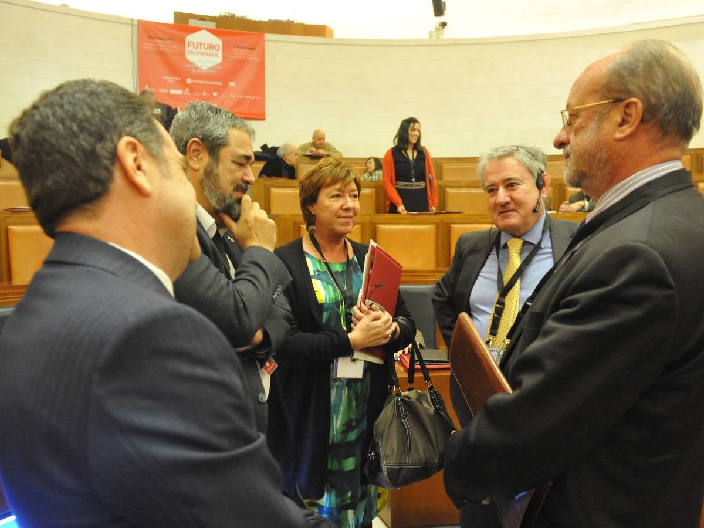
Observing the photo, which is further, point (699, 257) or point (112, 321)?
point (699, 257)

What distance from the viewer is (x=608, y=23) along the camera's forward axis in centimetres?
772

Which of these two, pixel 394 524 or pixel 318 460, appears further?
pixel 394 524

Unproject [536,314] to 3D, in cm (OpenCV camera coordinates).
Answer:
(35, 10, 102)

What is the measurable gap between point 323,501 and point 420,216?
8.29 feet

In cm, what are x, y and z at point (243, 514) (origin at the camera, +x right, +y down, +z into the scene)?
(-11, 26, 56)

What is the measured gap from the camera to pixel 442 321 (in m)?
2.06

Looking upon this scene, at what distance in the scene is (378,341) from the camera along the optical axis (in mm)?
1724

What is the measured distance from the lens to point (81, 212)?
64 centimetres

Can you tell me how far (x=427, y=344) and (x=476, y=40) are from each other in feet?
20.7

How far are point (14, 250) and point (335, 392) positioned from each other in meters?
2.33

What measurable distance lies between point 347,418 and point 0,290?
170 cm

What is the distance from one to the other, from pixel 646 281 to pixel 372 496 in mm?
1340

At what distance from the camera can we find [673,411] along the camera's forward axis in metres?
0.85

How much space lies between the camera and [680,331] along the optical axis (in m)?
0.82

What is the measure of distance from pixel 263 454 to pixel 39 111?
47cm

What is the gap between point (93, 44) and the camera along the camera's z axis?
7.32 m

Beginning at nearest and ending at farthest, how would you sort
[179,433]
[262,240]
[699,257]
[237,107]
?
[179,433]
[699,257]
[262,240]
[237,107]

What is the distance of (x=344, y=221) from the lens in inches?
74.8

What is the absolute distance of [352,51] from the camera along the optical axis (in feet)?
26.5

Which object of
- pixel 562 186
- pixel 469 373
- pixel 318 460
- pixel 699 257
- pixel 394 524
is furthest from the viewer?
pixel 562 186

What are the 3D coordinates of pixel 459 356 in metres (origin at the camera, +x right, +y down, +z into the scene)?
(0.24, 0.21, 1.20)

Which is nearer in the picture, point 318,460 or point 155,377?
point 155,377
